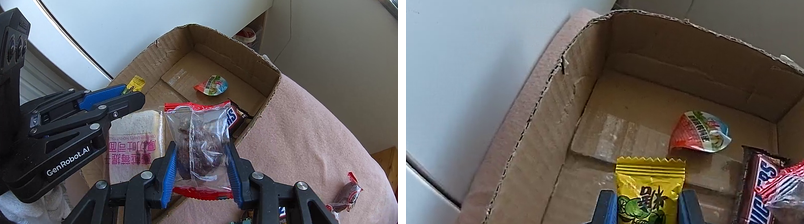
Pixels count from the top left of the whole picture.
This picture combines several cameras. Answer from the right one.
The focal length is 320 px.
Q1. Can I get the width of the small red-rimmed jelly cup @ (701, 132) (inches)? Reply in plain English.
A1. A grasp on the small red-rimmed jelly cup @ (701, 132) requires a jaw opening of about 1.5 in.

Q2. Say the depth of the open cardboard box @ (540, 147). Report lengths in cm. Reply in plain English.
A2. In this image, the depth of the open cardboard box @ (540, 147) is roughly 16.8 cm.

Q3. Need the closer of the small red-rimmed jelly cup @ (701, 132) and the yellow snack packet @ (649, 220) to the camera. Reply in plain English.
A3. Of the small red-rimmed jelly cup @ (701, 132) and the yellow snack packet @ (649, 220), the one in front from the camera's view is the yellow snack packet.

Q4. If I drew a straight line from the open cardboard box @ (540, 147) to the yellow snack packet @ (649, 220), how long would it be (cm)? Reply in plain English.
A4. The open cardboard box @ (540, 147) and the yellow snack packet @ (649, 220) sit about 8.4 cm from each other.

